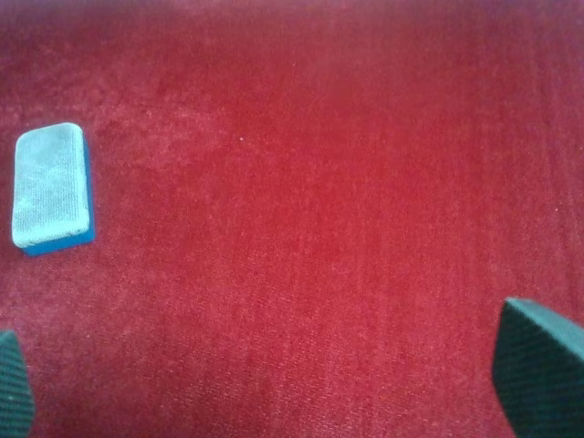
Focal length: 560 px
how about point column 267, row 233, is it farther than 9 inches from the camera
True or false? true
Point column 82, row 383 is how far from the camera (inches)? 14.7 inches
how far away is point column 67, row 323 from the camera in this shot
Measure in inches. 15.7 inches
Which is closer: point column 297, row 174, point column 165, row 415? point column 165, row 415
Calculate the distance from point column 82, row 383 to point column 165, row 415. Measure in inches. 2.4 inches
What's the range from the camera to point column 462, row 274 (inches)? 15.9 inches
